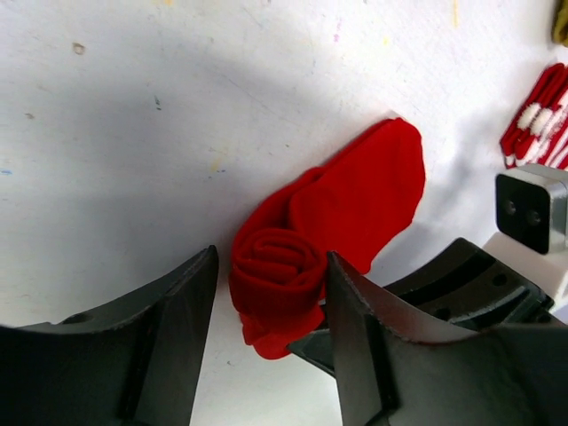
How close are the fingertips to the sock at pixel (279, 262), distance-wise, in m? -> 0.008 m
